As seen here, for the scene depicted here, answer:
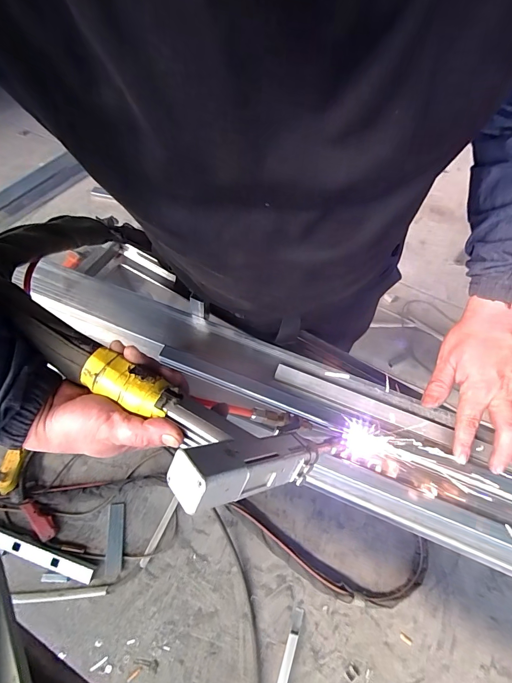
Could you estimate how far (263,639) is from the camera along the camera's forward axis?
3.346ft

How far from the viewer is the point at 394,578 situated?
109.7cm

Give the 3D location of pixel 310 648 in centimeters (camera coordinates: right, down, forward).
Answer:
(15.6, 88.5, 101.0)

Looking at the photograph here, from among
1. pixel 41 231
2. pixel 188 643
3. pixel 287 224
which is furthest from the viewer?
pixel 188 643

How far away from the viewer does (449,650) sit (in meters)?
1.018

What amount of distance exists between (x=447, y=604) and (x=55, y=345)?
1.319 meters

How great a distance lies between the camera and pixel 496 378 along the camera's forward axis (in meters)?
0.402

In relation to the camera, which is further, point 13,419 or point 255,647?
point 255,647

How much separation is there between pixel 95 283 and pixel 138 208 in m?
0.294

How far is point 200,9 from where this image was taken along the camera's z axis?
0.558 feet

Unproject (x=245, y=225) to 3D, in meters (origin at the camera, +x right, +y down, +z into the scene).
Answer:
(-0.008, -0.093, 0.288)

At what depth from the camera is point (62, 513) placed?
1.153 m

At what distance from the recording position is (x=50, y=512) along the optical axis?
114.0 cm

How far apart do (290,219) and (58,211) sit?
6.112ft

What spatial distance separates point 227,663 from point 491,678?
2.425ft

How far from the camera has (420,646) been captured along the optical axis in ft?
3.351

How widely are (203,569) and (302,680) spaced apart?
1.286 feet

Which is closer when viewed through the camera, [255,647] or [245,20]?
[245,20]

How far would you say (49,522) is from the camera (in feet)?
3.695

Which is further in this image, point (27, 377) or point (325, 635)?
point (325, 635)

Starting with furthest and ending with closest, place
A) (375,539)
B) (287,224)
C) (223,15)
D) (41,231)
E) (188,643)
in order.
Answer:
(375,539) > (188,643) > (41,231) > (287,224) > (223,15)

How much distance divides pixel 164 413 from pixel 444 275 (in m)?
1.687

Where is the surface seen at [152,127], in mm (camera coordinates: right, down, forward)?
(-64, -131, 223)
